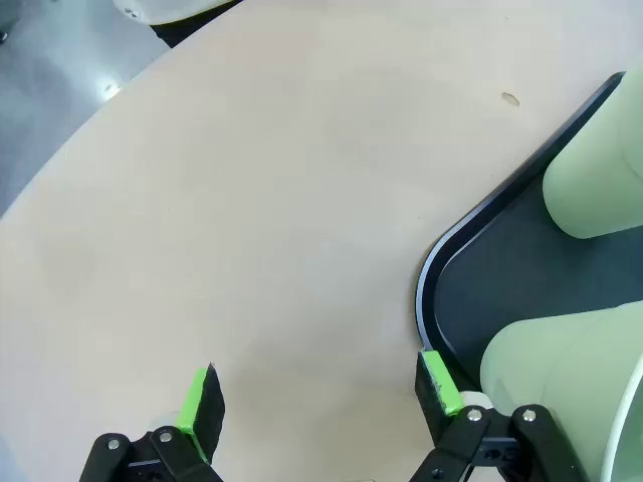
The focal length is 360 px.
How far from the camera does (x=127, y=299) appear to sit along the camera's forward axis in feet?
0.832

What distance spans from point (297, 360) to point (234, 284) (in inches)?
2.65

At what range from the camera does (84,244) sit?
267 millimetres

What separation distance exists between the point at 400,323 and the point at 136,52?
1.869 m

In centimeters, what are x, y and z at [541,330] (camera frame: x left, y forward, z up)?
(-11.2, 15.6, -4.3)

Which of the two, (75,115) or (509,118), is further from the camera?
(75,115)

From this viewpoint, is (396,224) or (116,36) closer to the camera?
(396,224)

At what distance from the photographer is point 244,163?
26.0 cm

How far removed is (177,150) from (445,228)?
211 millimetres

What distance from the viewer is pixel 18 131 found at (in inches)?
60.07

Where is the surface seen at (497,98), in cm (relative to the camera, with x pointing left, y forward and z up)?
(-14.0, 24.6, 11.4)

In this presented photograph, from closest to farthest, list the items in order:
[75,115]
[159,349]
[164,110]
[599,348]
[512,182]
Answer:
[599,348] → [512,182] → [159,349] → [164,110] → [75,115]

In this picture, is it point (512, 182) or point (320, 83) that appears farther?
point (320, 83)

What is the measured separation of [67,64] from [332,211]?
2.208 metres

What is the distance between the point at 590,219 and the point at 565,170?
0.036m

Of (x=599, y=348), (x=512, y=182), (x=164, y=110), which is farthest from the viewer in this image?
(x=164, y=110)

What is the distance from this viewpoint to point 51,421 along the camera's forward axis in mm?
245

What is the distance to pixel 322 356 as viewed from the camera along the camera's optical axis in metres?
0.231

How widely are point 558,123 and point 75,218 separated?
1.362 feet

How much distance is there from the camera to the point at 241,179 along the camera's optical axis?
258 millimetres

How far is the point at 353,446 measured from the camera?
0.218 metres

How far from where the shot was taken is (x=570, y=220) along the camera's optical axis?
20.5 cm

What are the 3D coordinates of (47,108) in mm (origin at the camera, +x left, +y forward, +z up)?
(1492, 1515, 750)
